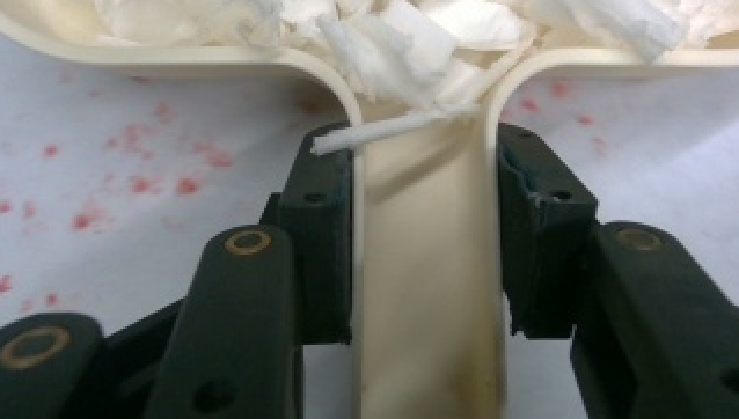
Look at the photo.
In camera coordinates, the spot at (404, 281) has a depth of 0.093 m.
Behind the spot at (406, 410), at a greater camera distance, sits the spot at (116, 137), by 0.024 m.
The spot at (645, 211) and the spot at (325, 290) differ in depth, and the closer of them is the spot at (325, 290).
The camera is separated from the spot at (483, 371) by 0.089 m.
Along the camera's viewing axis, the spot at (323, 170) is 0.083 m out.
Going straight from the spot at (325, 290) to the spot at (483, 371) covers 0.034 m.
